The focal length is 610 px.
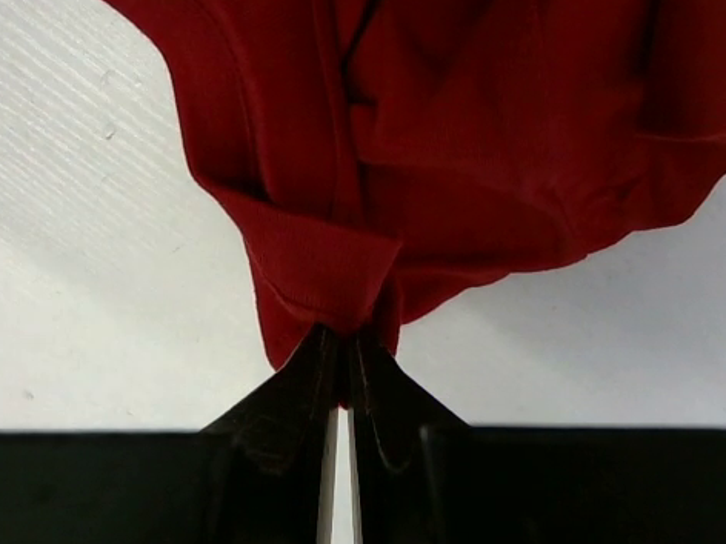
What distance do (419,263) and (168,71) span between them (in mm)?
80

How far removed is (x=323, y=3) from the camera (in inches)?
4.96

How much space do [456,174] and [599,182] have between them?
3.3cm

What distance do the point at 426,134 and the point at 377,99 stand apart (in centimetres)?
1.4

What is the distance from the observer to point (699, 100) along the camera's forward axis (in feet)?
0.379

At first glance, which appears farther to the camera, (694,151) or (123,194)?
(123,194)

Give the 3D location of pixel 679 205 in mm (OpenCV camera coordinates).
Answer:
(75, -16, 146)

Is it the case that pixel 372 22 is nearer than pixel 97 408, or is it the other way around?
pixel 372 22

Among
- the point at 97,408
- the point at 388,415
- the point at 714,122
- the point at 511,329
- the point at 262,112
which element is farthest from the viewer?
the point at 97,408

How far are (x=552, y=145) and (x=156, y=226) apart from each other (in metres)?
0.118

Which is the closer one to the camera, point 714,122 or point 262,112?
point 714,122

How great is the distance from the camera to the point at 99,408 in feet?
0.785

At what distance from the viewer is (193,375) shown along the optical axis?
0.222 meters

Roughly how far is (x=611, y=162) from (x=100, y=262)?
0.508 ft

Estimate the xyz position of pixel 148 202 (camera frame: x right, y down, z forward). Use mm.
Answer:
(-65, -21, 180)

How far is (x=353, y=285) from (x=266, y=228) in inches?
0.97

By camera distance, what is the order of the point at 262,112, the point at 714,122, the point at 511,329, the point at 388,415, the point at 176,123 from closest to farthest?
the point at 388,415 < the point at 714,122 < the point at 262,112 < the point at 176,123 < the point at 511,329

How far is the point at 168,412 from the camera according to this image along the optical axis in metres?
0.236

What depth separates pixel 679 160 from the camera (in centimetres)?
13.9

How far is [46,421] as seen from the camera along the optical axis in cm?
24.9

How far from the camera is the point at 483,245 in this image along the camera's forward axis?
163 mm

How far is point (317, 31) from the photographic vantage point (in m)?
0.129

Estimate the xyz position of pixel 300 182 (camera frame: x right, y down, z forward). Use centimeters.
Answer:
(-1.5, -2.1, 14.3)
